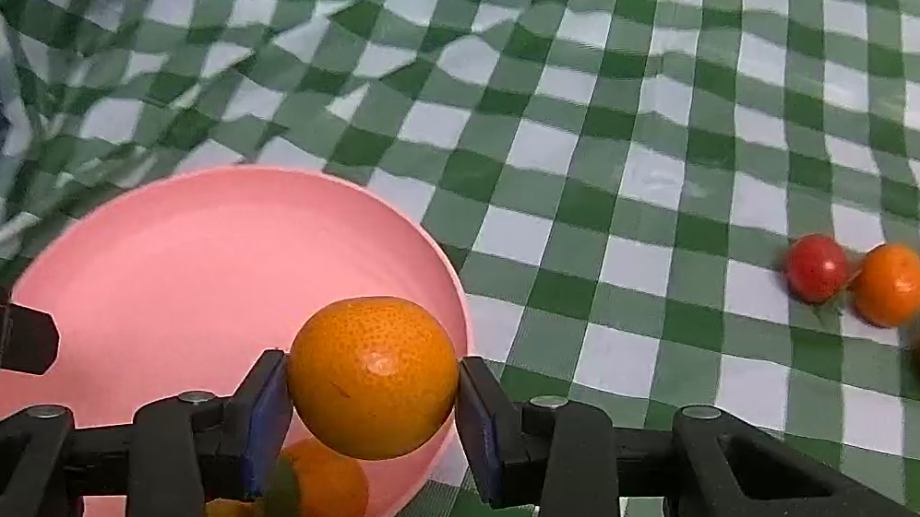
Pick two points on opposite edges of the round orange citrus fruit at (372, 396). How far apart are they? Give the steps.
Real size ~ 3.3 cm
Edges: (372, 298), (372, 459)
Apparent size = 459 - 298 = 161 px
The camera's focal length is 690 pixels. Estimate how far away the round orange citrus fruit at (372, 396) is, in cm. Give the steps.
Distance = focal length * real size / apparent size = 690 * 3.3 / 161 = 14.1 cm
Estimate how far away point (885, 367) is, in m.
0.248
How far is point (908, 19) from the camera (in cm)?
36.4
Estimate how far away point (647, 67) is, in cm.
39.5
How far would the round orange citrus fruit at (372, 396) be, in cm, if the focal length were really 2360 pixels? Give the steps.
Distance = focal length * real size / apparent size = 2360 * 3.3 / 161 = 48.4 cm
